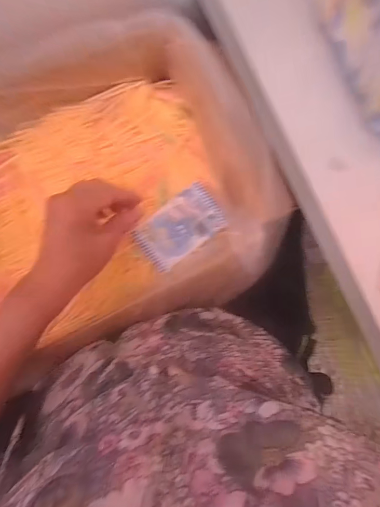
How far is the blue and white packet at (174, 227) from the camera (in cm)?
35.8
